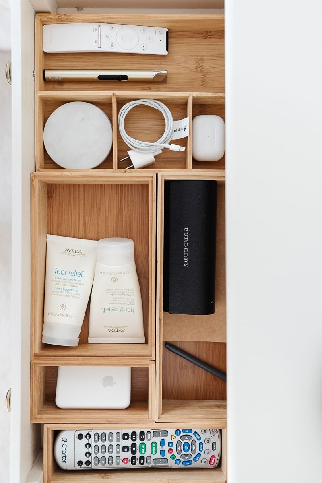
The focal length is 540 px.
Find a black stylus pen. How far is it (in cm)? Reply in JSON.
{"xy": [195, 360], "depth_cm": 76.0}
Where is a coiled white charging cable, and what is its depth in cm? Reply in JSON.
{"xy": [144, 144], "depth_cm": 73.0}
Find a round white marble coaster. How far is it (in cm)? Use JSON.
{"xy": [78, 135], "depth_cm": 73.6}
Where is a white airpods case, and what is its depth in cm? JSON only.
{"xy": [208, 137], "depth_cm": 72.6}
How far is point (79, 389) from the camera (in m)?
0.729
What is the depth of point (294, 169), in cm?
48.7
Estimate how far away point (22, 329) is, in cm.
67.9
